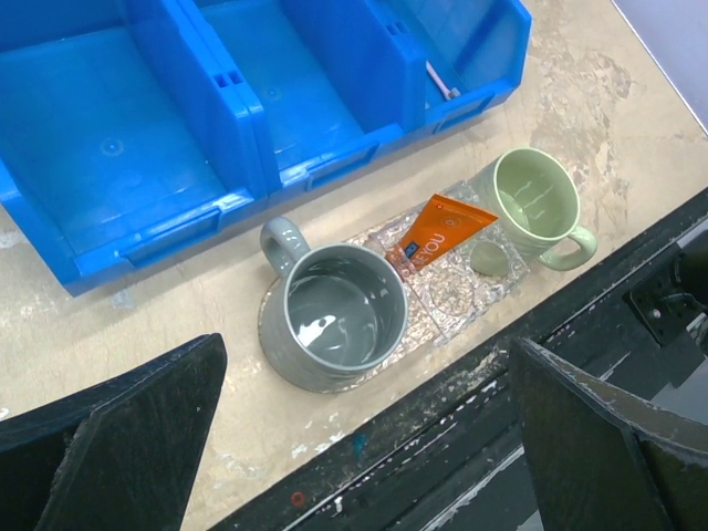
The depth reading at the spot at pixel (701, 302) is 20 inches.
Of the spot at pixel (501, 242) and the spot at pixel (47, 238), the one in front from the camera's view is the spot at pixel (47, 238).
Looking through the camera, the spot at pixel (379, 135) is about 17 inches away.
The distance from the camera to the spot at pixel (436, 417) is 16 inches.
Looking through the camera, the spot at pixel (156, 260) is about 14 inches away.
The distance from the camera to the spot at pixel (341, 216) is 18 inches.
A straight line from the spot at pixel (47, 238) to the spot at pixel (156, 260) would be 3 inches long.
